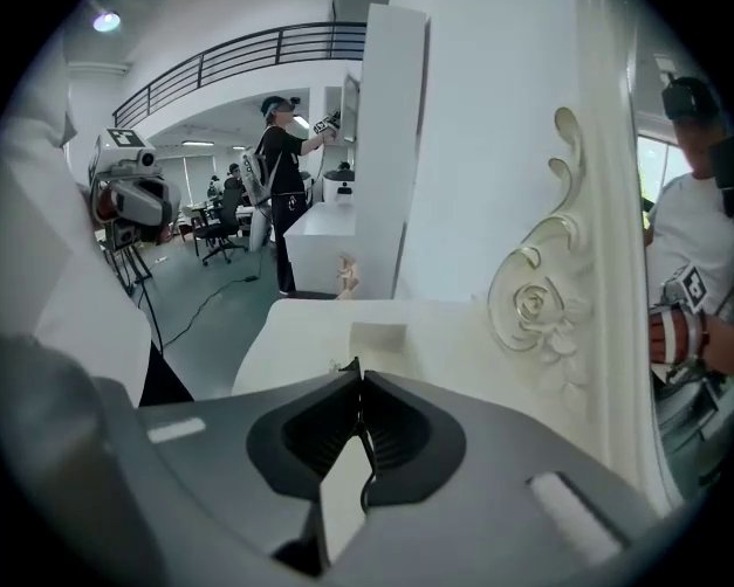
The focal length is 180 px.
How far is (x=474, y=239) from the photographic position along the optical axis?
37.2 centimetres

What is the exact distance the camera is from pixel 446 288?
50.7 cm

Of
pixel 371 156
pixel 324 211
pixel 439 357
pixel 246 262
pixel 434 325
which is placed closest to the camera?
pixel 439 357

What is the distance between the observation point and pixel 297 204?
120.4 centimetres

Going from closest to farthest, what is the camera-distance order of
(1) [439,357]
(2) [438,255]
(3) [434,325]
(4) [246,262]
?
(1) [439,357] → (3) [434,325] → (2) [438,255] → (4) [246,262]

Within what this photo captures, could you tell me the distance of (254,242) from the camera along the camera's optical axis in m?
1.264

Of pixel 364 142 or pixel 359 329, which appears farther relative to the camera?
pixel 364 142

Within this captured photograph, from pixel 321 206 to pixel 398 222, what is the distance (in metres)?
0.974

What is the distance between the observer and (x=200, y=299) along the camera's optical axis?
151.4cm

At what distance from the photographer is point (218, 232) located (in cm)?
200.7

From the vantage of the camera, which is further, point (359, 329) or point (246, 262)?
point (246, 262)

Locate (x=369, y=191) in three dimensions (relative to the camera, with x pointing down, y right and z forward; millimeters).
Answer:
(-486, 12, 768)

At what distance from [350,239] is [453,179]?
583 millimetres

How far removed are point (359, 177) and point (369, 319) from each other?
67.9 cm

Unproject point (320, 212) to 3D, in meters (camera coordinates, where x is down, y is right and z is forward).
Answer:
(-0.642, -0.368, 1.292)

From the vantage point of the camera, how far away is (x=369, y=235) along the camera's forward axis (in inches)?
35.43

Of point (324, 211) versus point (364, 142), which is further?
point (324, 211)

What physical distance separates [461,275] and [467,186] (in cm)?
23.1

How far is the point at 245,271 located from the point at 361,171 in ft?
6.580

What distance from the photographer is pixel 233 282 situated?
1.801 metres

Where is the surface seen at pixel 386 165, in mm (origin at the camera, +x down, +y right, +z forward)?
(-587, 93, 702)

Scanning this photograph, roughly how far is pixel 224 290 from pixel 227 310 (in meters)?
0.388

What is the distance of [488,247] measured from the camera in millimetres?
325
